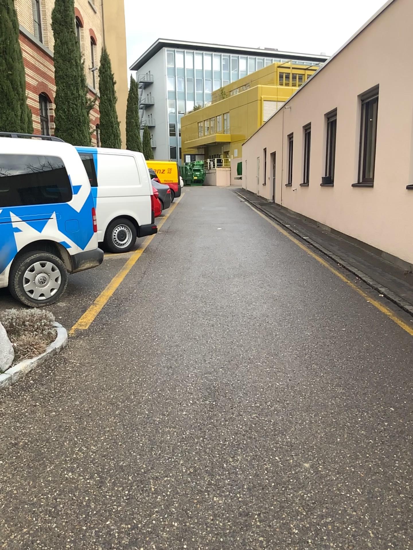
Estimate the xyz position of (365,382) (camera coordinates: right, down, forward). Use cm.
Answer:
(118, 83, 336)

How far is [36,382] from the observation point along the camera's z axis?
10.8 feet

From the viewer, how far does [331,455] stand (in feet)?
8.25

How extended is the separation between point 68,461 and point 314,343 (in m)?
2.37

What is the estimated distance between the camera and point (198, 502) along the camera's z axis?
2.15 m

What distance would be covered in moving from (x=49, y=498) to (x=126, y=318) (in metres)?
2.56

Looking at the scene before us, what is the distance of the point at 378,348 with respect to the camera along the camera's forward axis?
13.0ft

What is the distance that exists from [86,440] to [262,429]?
1.04m

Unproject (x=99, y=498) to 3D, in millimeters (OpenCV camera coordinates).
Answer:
(-506, 1090, 2170)

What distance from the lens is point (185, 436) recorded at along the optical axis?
8.77 ft

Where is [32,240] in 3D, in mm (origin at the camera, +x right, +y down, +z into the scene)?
(-1863, -305, 4918)

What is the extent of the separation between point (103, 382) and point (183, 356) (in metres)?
0.74

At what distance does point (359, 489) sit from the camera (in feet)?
7.39

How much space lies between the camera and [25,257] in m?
4.76

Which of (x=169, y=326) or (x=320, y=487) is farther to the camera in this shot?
(x=169, y=326)

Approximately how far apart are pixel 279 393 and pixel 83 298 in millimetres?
2628

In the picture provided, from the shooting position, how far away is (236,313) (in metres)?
4.80

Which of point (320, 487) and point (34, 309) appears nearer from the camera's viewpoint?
point (320, 487)

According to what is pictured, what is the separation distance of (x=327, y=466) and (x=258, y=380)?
1.03m

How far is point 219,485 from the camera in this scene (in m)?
2.26
